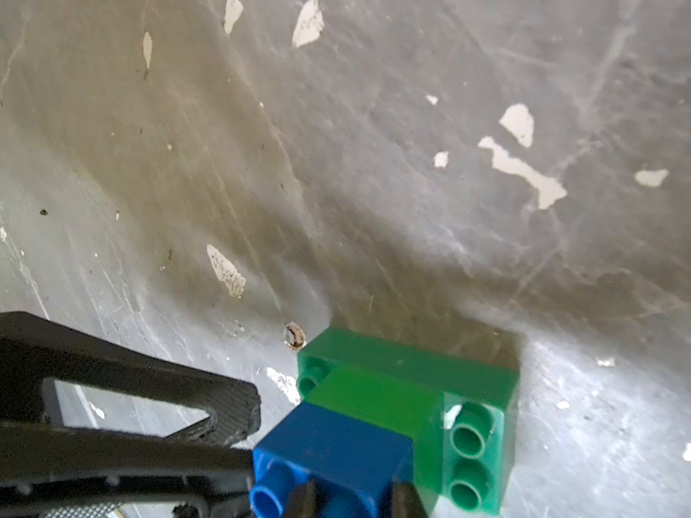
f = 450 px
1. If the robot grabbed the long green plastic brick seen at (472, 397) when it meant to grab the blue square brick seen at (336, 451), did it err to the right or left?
right
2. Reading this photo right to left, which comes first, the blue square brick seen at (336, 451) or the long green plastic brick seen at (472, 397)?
the long green plastic brick
